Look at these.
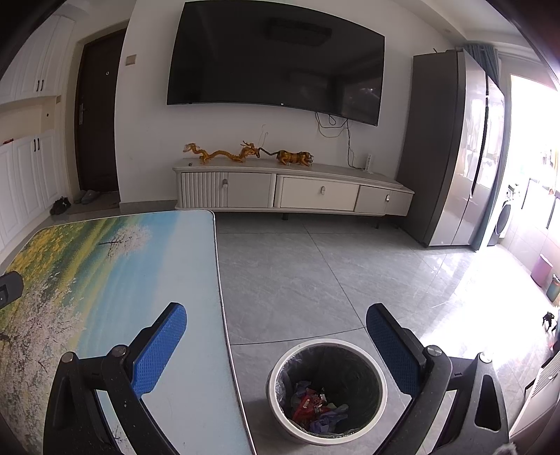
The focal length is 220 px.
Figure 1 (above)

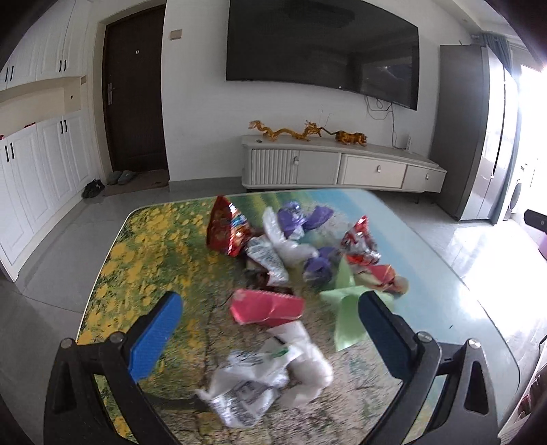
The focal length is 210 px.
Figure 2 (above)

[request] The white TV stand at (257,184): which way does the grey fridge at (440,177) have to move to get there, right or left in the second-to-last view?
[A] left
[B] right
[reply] A
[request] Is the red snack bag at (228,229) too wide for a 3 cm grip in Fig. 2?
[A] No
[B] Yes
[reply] B
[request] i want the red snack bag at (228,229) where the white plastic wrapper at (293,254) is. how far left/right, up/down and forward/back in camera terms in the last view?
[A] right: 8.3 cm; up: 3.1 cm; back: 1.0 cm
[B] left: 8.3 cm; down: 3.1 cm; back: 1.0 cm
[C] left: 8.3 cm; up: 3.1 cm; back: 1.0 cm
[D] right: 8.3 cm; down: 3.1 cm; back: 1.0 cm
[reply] D
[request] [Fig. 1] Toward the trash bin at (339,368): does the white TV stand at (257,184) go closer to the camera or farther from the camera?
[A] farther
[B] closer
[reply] B
